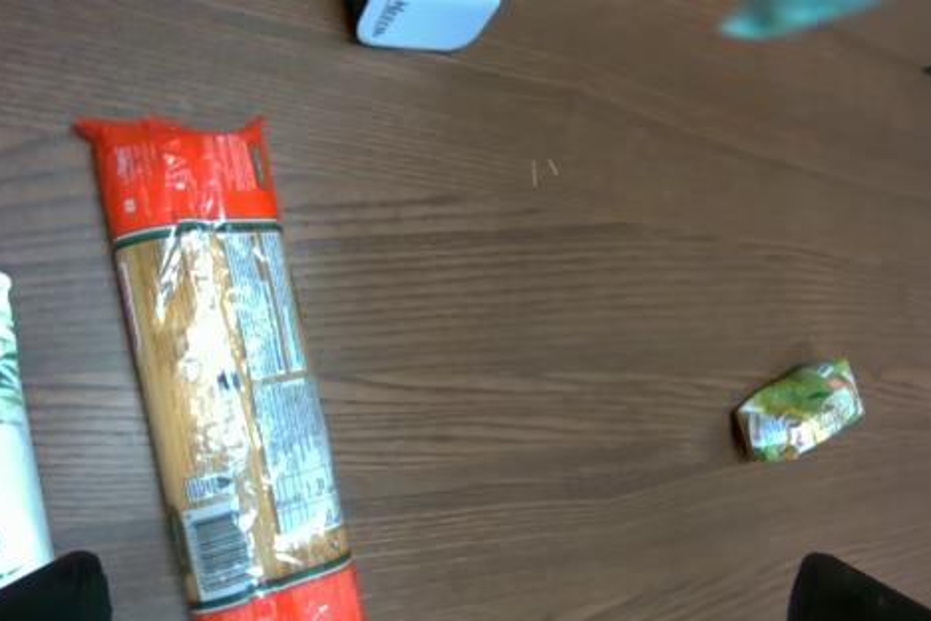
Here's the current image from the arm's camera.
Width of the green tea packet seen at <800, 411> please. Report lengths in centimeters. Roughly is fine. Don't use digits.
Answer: Six centimetres
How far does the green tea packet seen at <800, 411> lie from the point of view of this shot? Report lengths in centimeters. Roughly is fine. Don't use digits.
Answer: Fifty-three centimetres
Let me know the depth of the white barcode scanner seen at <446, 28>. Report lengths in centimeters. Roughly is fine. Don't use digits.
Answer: Forty-one centimetres
